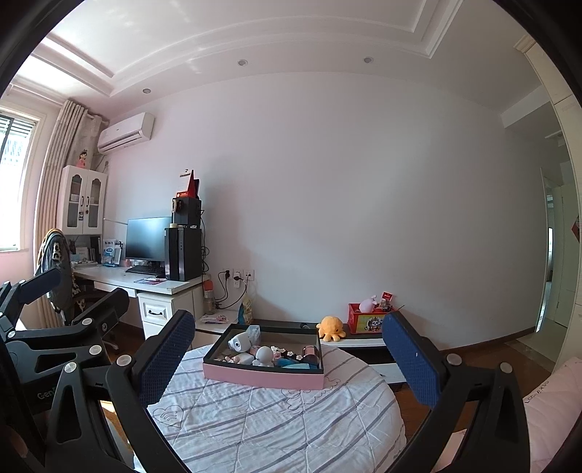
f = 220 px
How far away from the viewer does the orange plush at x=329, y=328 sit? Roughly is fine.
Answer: 136 centimeters
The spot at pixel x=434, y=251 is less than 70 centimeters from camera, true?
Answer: no
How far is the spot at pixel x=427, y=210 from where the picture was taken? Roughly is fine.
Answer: 155 centimeters
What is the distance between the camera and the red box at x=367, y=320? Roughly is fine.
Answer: 141 centimeters
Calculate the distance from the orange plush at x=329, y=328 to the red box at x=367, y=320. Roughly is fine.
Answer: 29 centimeters
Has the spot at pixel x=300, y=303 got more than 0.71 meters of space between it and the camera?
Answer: yes
